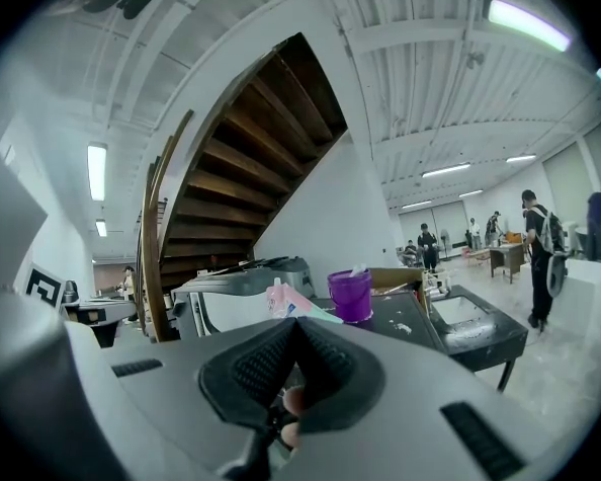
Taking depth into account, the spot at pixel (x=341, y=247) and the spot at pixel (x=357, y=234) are 0.2 m apart.
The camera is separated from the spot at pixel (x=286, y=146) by 1.4 m.
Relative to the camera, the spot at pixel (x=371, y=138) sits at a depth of 1.6 m.
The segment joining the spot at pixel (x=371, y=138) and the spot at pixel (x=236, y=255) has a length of 2.4 m.
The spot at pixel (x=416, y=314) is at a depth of 0.4 m.
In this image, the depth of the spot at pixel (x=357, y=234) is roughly 1.6 m.
